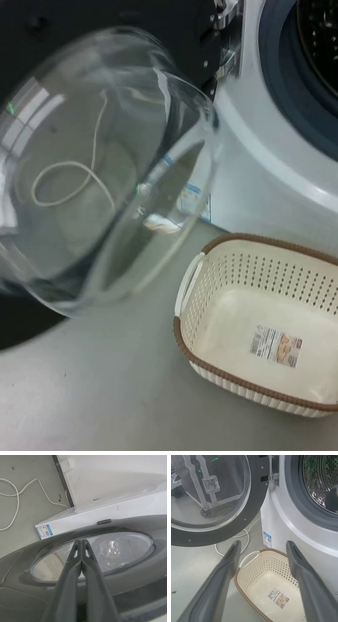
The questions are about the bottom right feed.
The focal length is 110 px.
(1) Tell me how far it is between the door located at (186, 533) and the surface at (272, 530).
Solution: 36.3 cm
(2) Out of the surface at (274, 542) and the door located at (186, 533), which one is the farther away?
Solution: The surface at (274, 542)
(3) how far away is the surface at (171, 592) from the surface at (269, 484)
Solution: 70.5 cm
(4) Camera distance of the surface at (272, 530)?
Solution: 56.5 cm
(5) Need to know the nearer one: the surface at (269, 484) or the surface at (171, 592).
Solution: The surface at (269, 484)
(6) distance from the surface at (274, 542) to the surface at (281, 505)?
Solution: 21.3 cm
